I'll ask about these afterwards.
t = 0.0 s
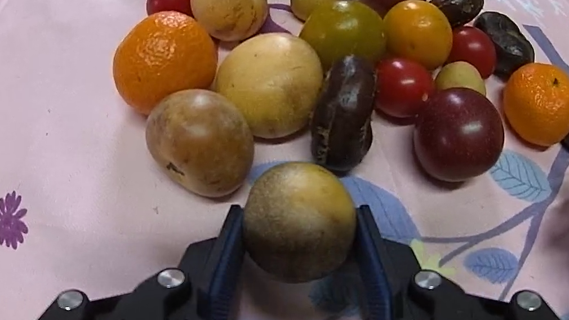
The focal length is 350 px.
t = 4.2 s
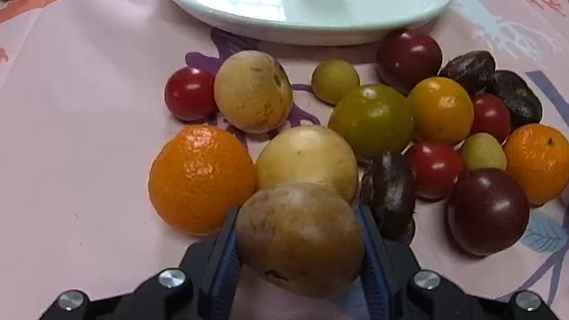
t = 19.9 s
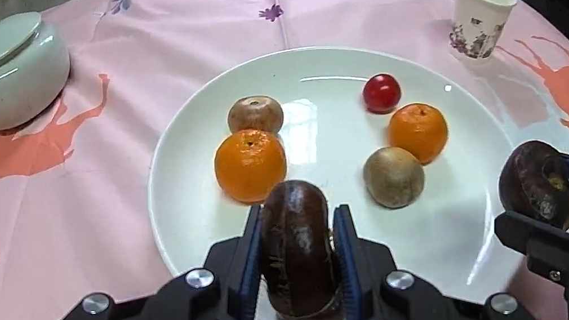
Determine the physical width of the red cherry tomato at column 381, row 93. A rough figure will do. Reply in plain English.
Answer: The red cherry tomato at column 381, row 93 is approximately 3 cm in width.
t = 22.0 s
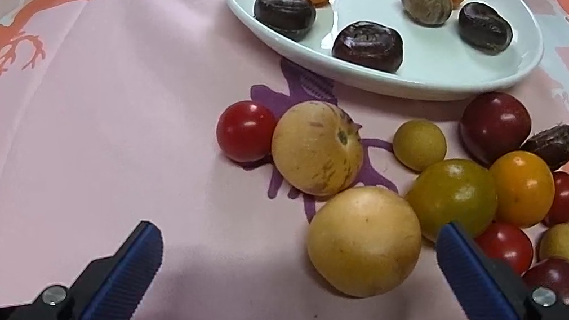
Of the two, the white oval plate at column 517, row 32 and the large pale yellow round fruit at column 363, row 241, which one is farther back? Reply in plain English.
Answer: Of the white oval plate at column 517, row 32 and the large pale yellow round fruit at column 363, row 241, the one farther from the camera is the white oval plate.
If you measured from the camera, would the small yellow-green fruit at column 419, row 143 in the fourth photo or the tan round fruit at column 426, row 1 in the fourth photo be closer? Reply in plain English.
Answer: Looking at the small yellow-green fruit at column 419, row 143 in the fourth photo and the tan round fruit at column 426, row 1 in the fourth photo, the camera sits closer to the small yellow-green fruit.
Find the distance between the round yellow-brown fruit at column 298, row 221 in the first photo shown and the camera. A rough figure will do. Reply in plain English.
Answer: Measured from the camera, the round yellow-brown fruit at column 298, row 221 in the first photo shown is 10 cm away.
